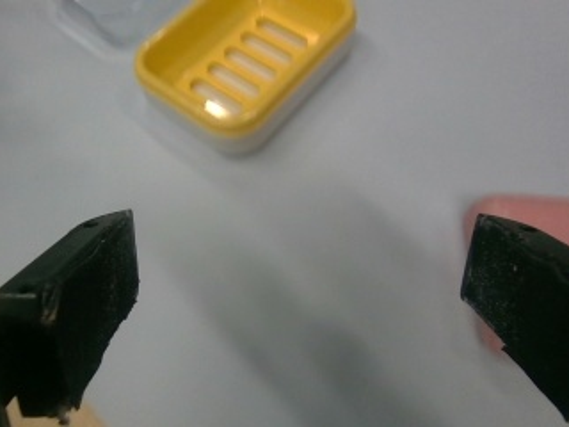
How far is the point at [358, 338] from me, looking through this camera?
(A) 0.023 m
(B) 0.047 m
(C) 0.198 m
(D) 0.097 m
C
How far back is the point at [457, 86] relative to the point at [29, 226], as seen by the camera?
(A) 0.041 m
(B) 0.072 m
A
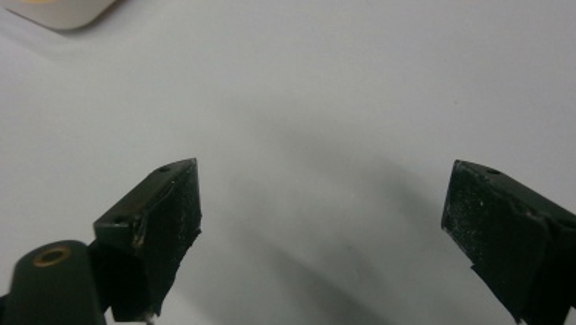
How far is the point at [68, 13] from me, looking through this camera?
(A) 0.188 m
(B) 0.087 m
A
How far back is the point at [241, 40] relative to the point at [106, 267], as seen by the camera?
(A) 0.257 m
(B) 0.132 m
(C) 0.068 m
B
